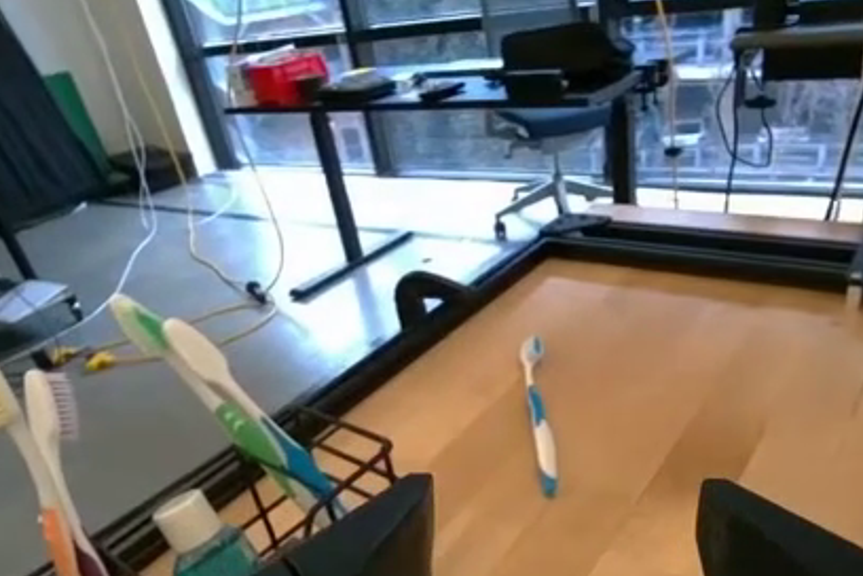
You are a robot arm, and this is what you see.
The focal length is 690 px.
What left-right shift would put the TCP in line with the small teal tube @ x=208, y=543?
0.140 m to the left
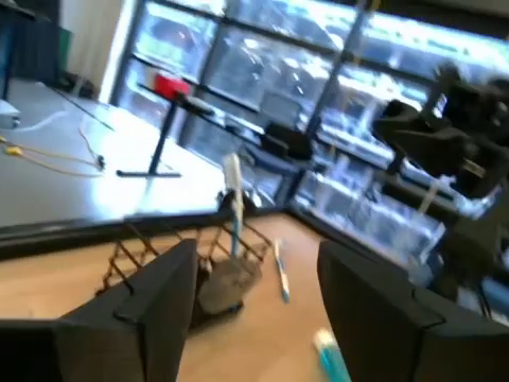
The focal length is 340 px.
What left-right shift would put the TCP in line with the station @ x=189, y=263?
0.019 m to the left
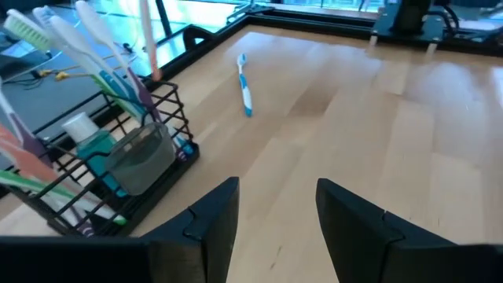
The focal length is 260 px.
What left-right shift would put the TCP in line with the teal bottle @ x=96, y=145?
0.160 m to the left
